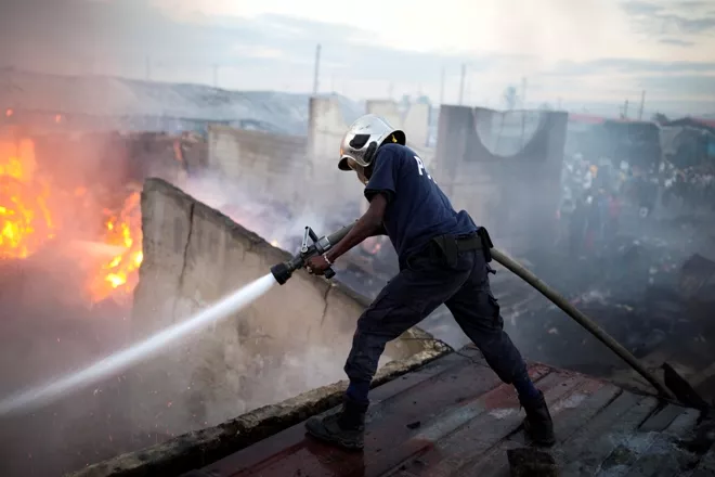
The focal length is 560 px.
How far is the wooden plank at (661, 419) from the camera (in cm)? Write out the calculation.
Opposite edges: (638, 429), (684, 408)
True span ≈ 33.1 cm
Span in pixels = √((684 − 638)² + (429 − 408)²) = 51 px
Distance from the camera = focal length × true span ÷ span in pixels = 560 × 33.1 ÷ 51 = 363.5 cm
